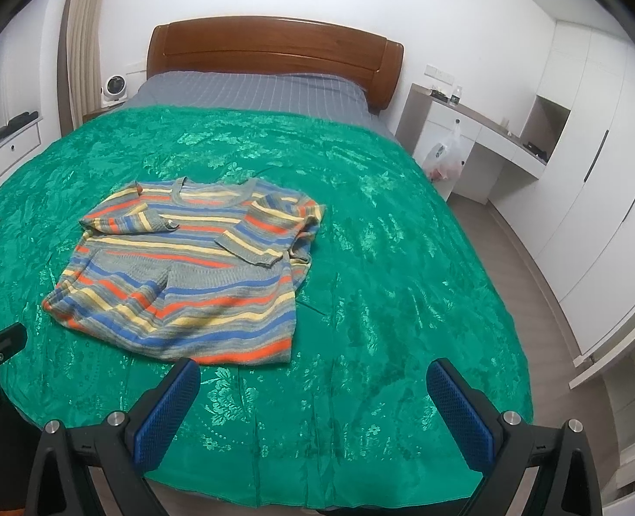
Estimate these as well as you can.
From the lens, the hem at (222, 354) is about 25 centimetres away.
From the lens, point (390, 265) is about 40 centimetres away.
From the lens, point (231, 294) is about 29 centimetres away.
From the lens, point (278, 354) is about 26 centimetres away.
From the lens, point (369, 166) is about 68 centimetres away.
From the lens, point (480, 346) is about 32 centimetres away.
